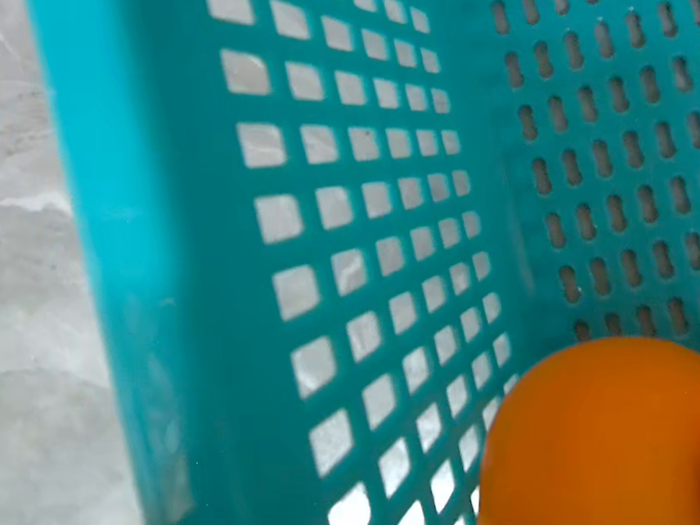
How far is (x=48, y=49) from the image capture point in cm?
7.1

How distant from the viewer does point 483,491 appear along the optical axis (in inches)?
3.80

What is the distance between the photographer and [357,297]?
3.84 inches

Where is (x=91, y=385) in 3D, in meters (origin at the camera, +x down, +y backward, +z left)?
(0.035, -0.217, 0.081)

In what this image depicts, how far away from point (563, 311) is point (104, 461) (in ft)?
0.53

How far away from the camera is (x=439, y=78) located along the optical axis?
141mm

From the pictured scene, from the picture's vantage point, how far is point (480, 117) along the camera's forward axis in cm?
15.0

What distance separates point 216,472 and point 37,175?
175 millimetres

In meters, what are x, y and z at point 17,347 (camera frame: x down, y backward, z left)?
(0.024, -0.227, 0.108)

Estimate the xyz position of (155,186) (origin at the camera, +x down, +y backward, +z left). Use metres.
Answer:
(-0.009, -0.070, 0.021)

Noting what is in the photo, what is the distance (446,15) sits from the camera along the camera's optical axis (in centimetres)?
14.9

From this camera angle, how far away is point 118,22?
0.07 metres

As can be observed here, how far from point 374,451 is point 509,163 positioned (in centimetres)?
8.7

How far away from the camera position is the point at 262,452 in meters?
0.07

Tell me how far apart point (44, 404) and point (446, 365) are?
0.16m

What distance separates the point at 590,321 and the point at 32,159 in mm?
188

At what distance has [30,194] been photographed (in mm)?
216

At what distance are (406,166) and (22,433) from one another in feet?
0.58

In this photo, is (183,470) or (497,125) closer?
(183,470)
